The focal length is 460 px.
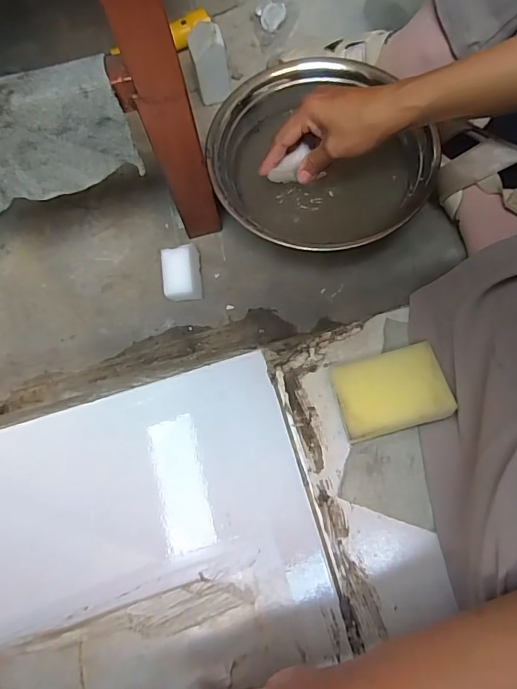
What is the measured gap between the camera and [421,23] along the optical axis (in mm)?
439

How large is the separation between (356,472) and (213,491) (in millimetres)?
133

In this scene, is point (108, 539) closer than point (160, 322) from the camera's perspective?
Yes

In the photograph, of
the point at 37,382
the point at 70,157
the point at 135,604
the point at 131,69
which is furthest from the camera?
the point at 37,382

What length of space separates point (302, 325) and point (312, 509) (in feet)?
0.586

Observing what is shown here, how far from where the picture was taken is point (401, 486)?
0.419 meters

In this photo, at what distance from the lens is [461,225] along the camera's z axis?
471 mm

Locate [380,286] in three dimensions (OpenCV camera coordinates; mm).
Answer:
(132, -63, 483)

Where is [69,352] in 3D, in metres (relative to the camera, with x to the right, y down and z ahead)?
(-0.193, 0.007, 0.493)

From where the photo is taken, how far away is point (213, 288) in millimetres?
501

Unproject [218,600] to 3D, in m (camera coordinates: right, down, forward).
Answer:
(-0.033, 0.218, 0.410)

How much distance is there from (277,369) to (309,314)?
6.9 centimetres

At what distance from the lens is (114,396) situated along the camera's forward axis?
47.6 centimetres

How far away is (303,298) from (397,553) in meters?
0.257

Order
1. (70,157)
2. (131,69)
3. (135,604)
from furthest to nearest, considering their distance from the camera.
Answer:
1. (135,604)
2. (70,157)
3. (131,69)

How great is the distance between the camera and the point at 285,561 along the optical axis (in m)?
0.415

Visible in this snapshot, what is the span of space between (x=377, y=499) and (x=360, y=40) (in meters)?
0.485

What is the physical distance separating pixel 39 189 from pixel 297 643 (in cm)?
42.9

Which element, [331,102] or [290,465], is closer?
[331,102]

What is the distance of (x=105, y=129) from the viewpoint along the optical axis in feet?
1.147

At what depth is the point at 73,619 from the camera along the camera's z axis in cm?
41.7

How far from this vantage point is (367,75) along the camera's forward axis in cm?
47.9
